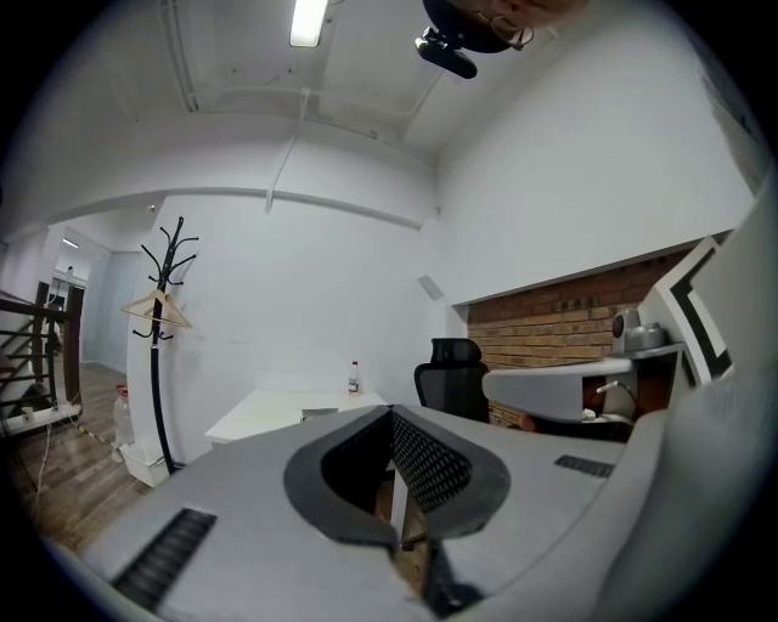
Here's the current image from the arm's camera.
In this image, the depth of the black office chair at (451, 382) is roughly 39 in.
